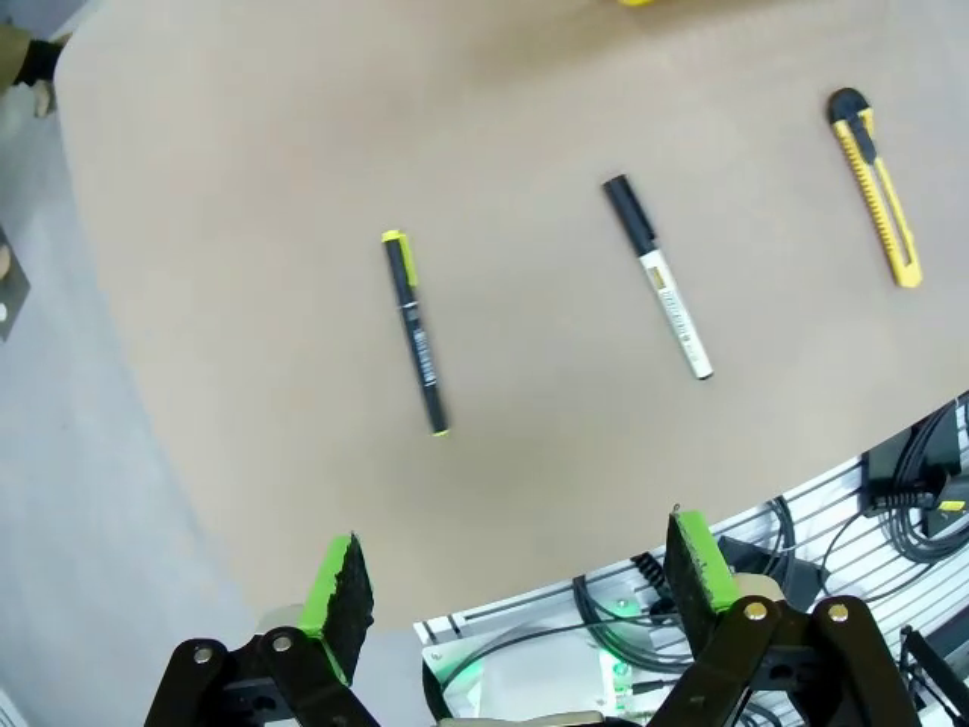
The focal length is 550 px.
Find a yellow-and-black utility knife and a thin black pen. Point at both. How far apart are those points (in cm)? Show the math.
Yellow-and-black utility knife: at (875, 187), depth ~ 29.1 cm
Thin black pen: at (417, 332), depth ~ 34.1 cm
Offset across the image ~ 32.5 cm
Depth offset = 34.1 - 29.1 = 5.0 cm
Distance = sqrt(offset across the image**2 + depth offset**2) = sqrt(32.5**2 + 5.0**2) = 32.9 cm
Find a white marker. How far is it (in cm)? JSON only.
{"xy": [656, 277], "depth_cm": 32.6}
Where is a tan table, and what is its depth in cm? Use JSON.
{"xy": [273, 138], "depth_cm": 33.7}
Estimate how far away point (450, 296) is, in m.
0.34
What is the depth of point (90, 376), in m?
1.38
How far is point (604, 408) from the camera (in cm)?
34.5
